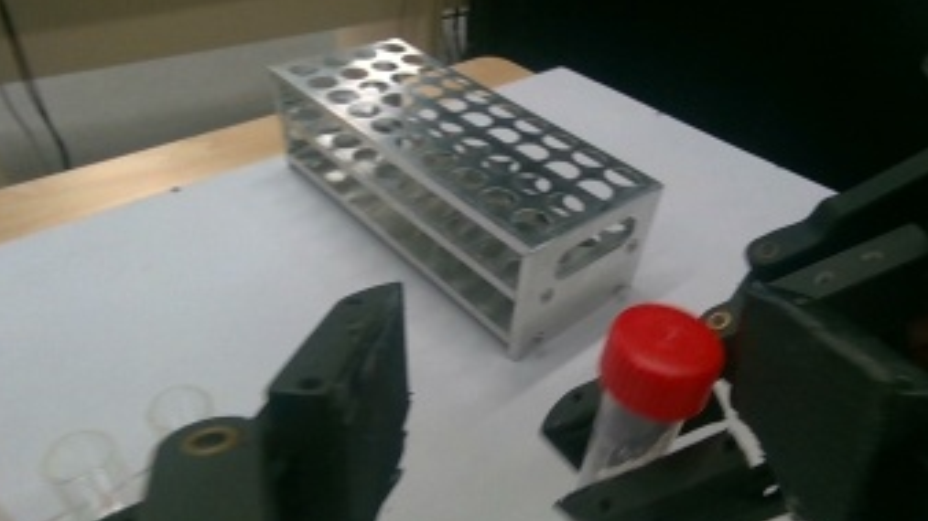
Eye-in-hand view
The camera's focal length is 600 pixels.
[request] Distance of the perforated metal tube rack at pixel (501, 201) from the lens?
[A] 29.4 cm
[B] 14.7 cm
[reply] [A] 29.4 cm
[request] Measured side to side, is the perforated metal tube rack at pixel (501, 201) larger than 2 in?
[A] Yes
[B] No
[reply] [A] Yes
